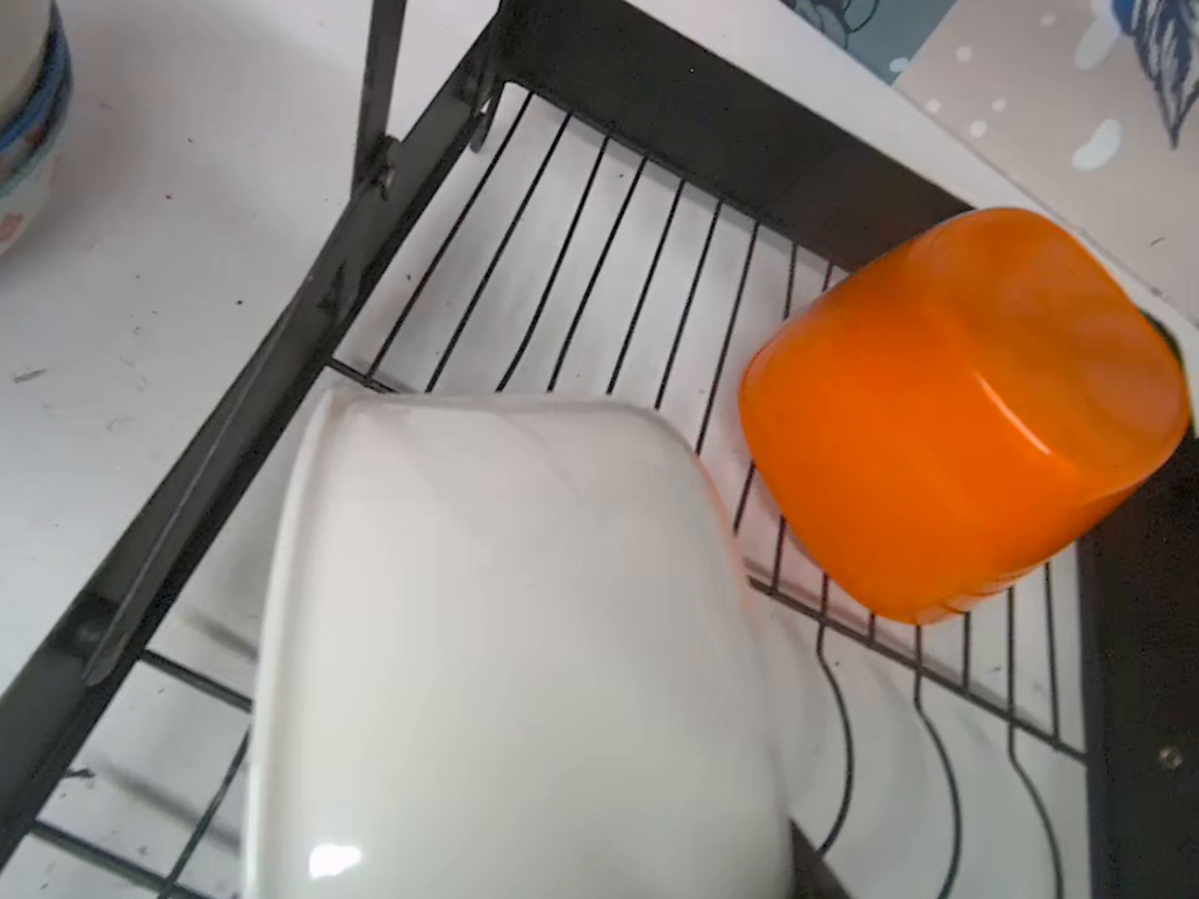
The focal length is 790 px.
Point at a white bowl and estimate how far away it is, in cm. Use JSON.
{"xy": [518, 685], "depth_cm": 7.2}
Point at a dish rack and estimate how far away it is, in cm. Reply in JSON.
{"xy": [1151, 639], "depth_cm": 25.5}
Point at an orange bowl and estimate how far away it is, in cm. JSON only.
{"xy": [966, 409], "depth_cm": 21.2}
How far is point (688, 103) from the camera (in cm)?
29.8
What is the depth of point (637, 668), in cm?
7.6
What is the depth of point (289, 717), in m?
0.069
